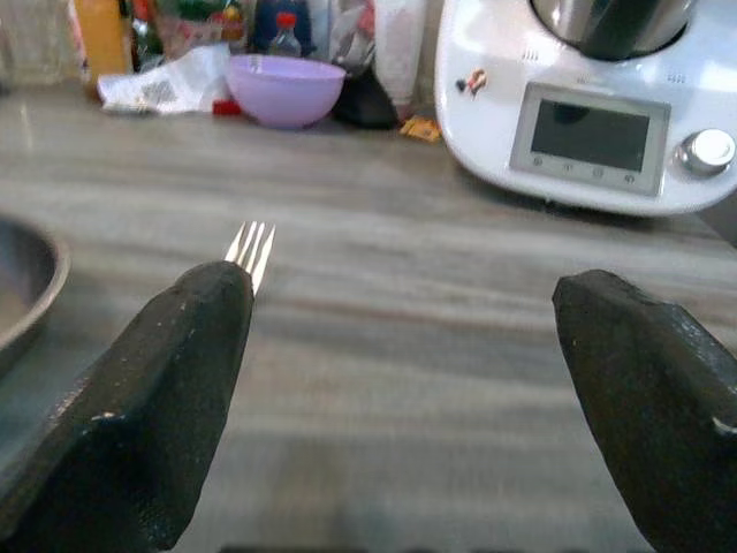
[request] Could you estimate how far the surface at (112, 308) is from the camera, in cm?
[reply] 21.8 cm.
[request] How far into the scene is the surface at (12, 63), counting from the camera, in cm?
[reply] 60.0 cm.
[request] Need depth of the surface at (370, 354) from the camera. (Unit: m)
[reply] 0.217 m.
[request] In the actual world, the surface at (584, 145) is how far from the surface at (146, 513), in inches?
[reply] 16.3 in.
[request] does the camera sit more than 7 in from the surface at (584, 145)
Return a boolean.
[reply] True
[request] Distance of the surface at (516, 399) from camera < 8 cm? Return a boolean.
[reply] False
